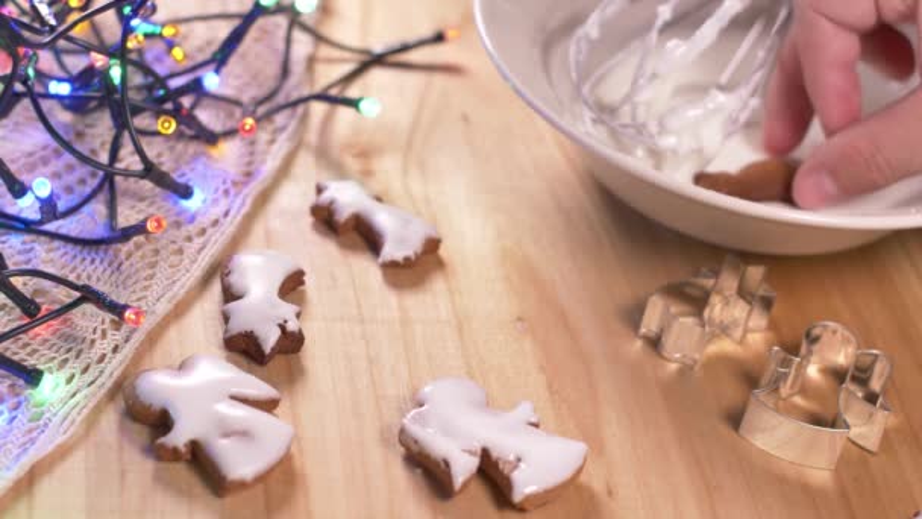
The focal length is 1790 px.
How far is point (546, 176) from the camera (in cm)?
65.8
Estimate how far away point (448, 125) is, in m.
0.680
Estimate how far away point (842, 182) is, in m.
0.595
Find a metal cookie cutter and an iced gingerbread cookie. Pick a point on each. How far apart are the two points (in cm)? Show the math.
Metal cookie cutter: pixel (851, 399), depth ≈ 56.4 cm
Iced gingerbread cookie: pixel (489, 443), depth ≈ 53.2 cm
Offset in the image plane ≈ 11.5 cm
Depth offset = 56.4 − 53.2 = 3.2 cm
Distance = √(offset in the image plane² + depth offset²) = √(11.5² + 3.2²) = 11.9 cm
